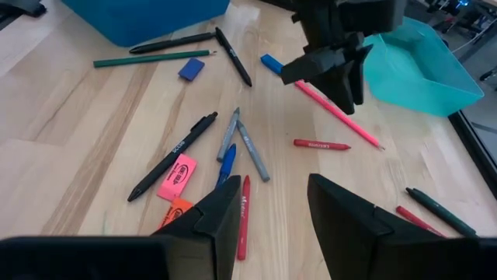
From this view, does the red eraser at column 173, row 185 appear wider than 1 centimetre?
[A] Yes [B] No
A

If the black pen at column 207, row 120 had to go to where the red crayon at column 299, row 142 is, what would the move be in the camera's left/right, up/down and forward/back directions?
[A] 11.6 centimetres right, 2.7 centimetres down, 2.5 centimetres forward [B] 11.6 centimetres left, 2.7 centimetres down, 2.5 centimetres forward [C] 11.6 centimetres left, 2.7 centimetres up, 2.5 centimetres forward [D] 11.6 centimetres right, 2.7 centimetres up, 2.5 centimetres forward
A

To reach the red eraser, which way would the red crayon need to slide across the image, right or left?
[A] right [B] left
B

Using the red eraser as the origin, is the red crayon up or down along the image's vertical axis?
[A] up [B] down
A

